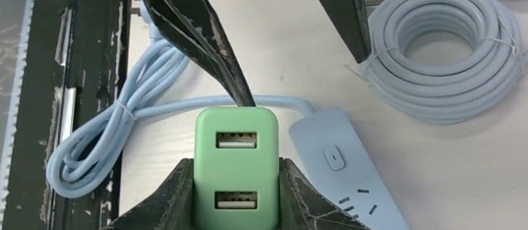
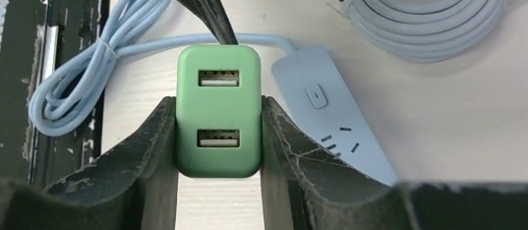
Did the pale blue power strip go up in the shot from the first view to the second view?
Yes

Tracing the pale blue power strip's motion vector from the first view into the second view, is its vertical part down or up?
Up

